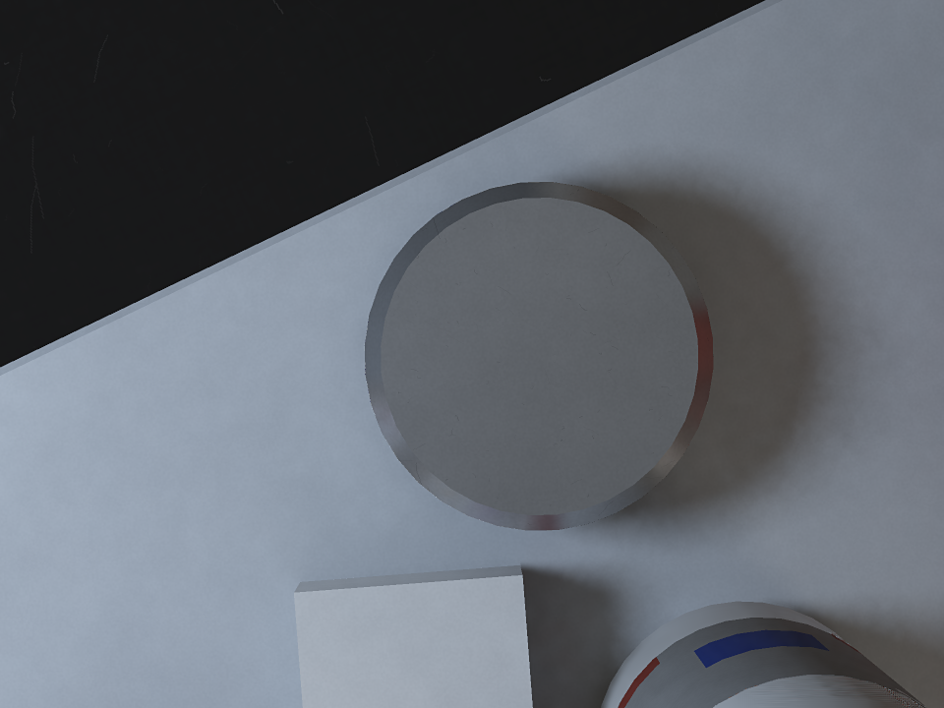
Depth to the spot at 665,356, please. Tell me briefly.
Estimated at 685mm.

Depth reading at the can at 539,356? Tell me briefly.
685mm, roughly.

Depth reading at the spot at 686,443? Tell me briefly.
689mm or so.

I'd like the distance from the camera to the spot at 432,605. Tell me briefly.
About 692mm.

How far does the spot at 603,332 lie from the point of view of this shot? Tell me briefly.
The camera is 685mm from the spot at 603,332.

